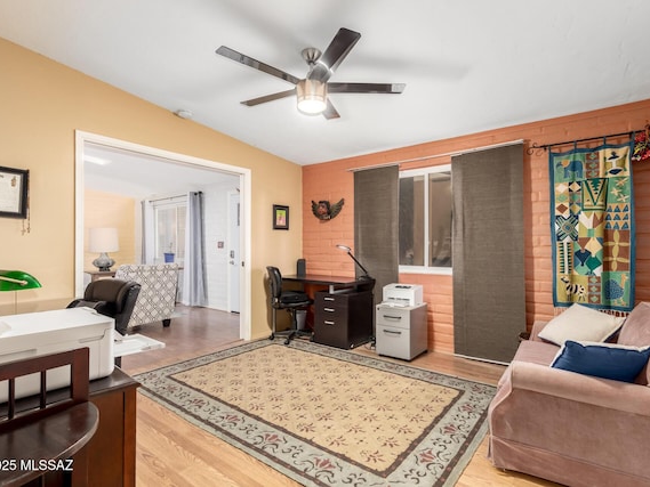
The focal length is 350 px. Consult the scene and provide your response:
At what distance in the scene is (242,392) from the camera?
9.20 ft

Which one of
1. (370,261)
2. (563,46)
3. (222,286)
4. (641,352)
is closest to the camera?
(641,352)

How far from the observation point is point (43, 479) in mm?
901

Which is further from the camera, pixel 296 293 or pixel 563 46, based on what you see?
pixel 296 293

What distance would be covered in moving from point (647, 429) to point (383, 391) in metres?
1.66

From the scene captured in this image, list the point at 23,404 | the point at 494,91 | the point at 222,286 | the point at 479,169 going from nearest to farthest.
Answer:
1. the point at 23,404
2. the point at 494,91
3. the point at 479,169
4. the point at 222,286

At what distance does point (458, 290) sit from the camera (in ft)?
11.6

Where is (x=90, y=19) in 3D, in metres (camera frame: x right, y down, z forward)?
(-1.55, -1.49, 2.41)

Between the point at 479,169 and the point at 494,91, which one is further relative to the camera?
the point at 479,169

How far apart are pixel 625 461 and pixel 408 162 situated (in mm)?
3154

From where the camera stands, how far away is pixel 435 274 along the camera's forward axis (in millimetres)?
3817

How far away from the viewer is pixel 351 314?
391 centimetres

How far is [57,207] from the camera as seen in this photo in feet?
9.48

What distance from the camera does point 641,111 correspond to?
264 centimetres

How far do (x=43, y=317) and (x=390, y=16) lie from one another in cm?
223

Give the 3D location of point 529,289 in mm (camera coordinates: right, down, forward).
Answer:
(1894, 422, 3161)

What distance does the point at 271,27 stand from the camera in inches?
88.2

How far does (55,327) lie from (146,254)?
23.4 feet

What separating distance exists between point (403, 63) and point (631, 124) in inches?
75.7

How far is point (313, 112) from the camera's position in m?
2.30

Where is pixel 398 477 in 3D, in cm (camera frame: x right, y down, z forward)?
(37, 119, 177)

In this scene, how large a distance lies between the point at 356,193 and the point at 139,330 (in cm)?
355

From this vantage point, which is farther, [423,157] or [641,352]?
[423,157]
